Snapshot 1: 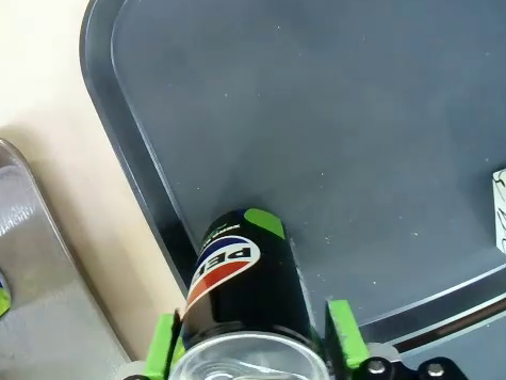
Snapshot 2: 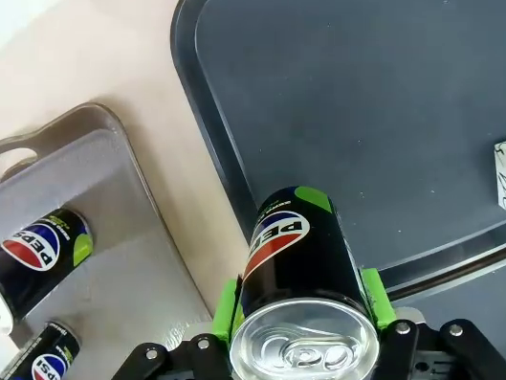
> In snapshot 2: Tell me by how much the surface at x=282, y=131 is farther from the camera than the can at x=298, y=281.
~12.3 centimetres
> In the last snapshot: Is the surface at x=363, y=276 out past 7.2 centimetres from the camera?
yes
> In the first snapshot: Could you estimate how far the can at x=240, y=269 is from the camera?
~13.6 centimetres
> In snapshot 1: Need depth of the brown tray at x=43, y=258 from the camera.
~22.8 centimetres
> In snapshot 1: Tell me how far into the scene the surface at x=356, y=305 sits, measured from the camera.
~23.1 centimetres
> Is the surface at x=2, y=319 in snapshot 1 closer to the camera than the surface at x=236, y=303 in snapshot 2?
no
